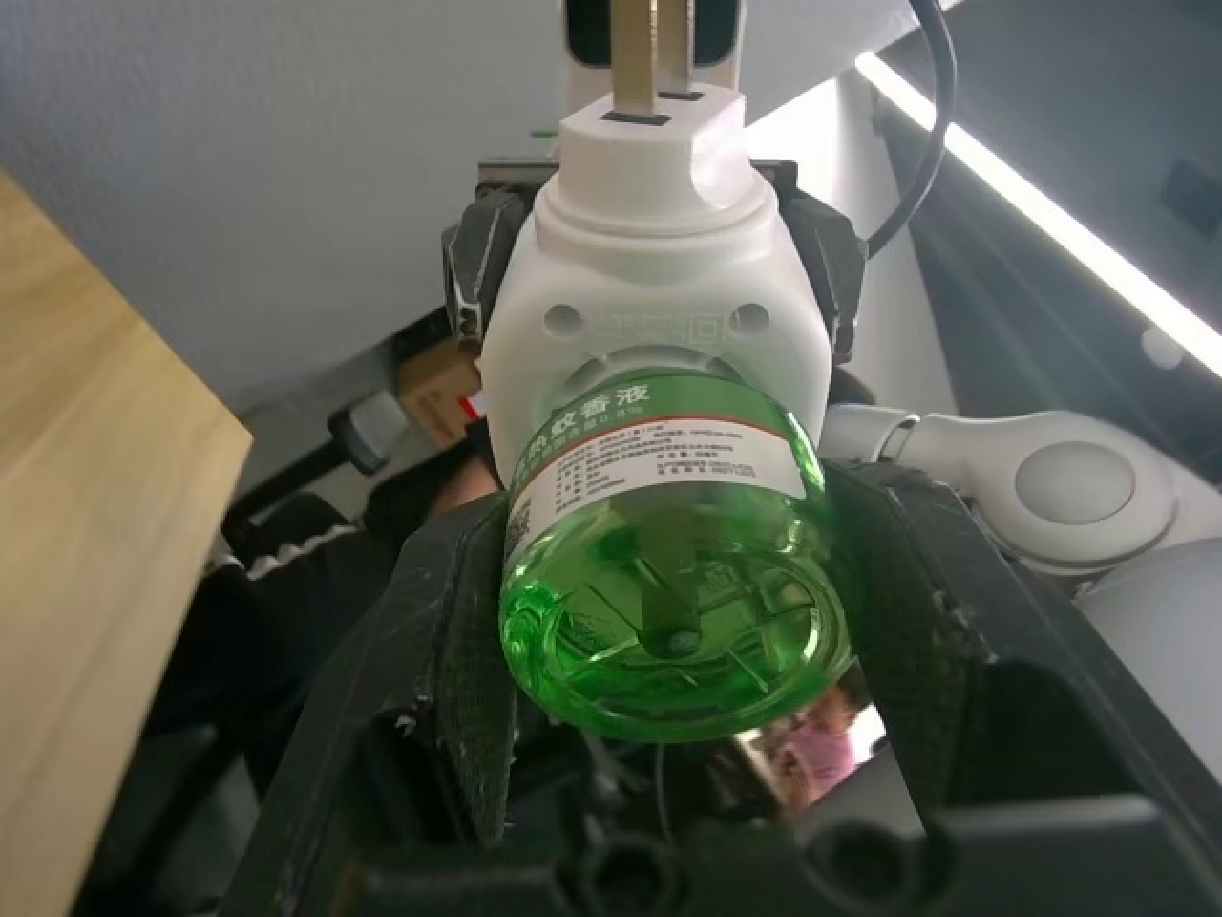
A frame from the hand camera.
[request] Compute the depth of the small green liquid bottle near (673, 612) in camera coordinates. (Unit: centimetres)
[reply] The depth is 8.7 centimetres.
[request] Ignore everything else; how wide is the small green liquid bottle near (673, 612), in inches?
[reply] 1.4 inches, roughly.
